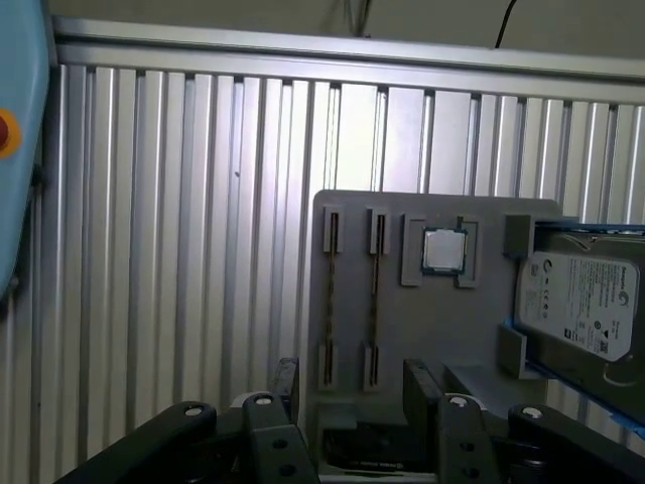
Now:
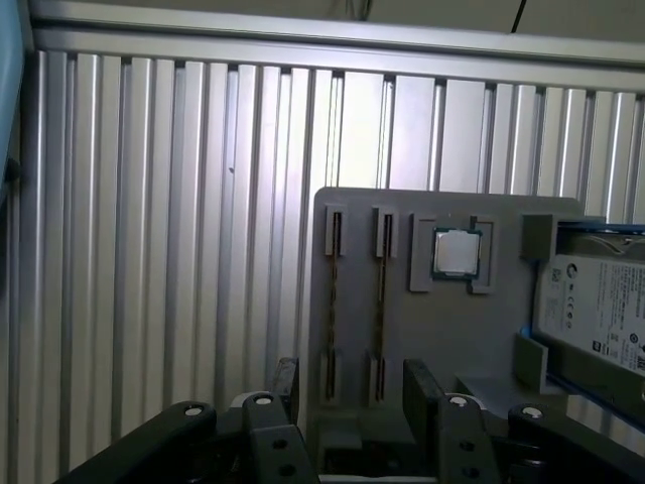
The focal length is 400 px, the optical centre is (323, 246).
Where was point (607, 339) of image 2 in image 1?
[576, 326]
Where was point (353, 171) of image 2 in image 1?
[349, 175]
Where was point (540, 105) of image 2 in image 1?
[522, 114]
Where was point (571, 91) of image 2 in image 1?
[550, 101]
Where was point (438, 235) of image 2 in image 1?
[427, 234]
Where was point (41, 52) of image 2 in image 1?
[63, 66]
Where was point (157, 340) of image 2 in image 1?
[169, 331]
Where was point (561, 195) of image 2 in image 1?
[541, 196]
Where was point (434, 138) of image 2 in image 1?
[424, 145]
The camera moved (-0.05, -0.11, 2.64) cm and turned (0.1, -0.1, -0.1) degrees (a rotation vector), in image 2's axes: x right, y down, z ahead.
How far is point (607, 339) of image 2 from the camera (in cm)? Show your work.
Match in image 1: (576, 326)
Lens distortion: small
Without the rotation = (576, 326) rotated by (-0.1, 0.1, 0.1) degrees = (577, 327)
Shift in x = 577 - 607 = -30 px
Pixels from centre = 577 - 323 = 254 px
Depth = (focal length × move right - pixels from centre × move ahead) / shift = (400 × (-0.05) - 254 × 2.64) / (-30) = (-20 - 670.56) / (-30) = -690.56 / (-30) = 23.0 cm
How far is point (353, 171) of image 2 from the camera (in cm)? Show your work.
Match in image 1: (349, 175)
Lens distortion: small
Without the rotation = (349, 175) rotated by (-0.1, 0.1, 0.1) degrees = (350, 176)
Shift in y = 176 - 171 = 5 px, too small to triangulate
Depth ≈ 30.4 cm
